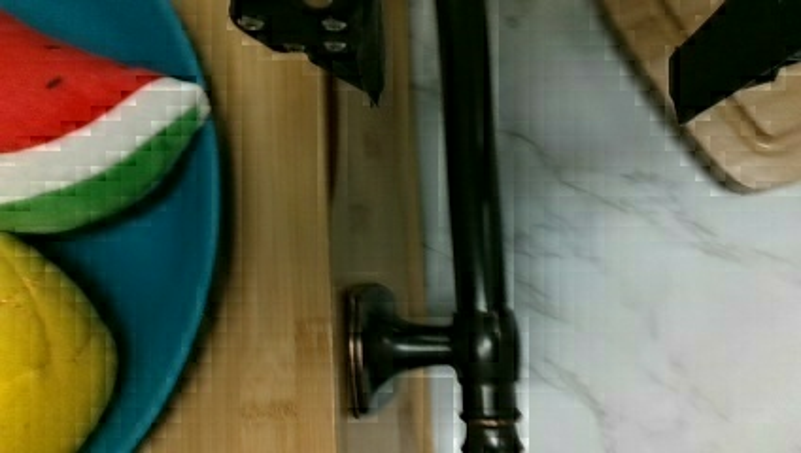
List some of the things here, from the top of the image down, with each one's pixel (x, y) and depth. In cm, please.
1. watermelon slice toy: [85, 136], 17.4 cm
2. wooden board: [750, 140], 27.2 cm
3. wooden board: [322, 184], 20.7 cm
4. blue plate: [148, 270], 21.6 cm
5. yellow toy fruit: [57, 357], 17.6 cm

